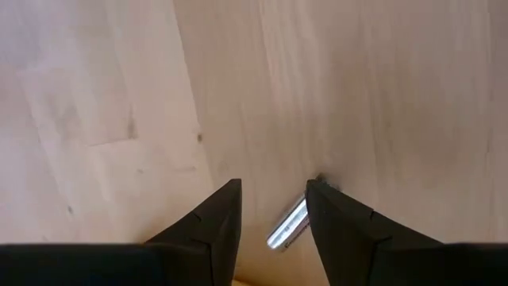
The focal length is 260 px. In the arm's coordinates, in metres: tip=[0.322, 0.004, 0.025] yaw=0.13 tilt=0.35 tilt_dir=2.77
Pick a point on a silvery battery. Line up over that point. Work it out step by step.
Silvery battery: at (288, 226)
Spot straight below the gripper: (291, 171)
Gap right in the picture ≈ -0.001 m
Gap up in the picture ≈ -0.033 m
Picture right, in the arm's axes = (cos(yaw), sin(yaw)) = (cos(0.13), sin(0.13)) = (0.992, 0.130)
Picture up, in the arm's axes = (-sin(yaw), cos(yaw)) = (-0.130, 0.992)
Move = gap right × picture right + gap up × picture up = -0.001 × (0.992, 0.130) + (-0.033) × (-0.130, 0.992) = (0.003, -0.033) m
Target = tip + move = (0.322, 0.004) + (0.003, -0.033) = (0.325, -0.029) m
Distance to move = √(0.003² + (-0.033)²) = 0.033 m
Lined up already (within 0.02 m)? 0.033 ≥ 0.02, so no
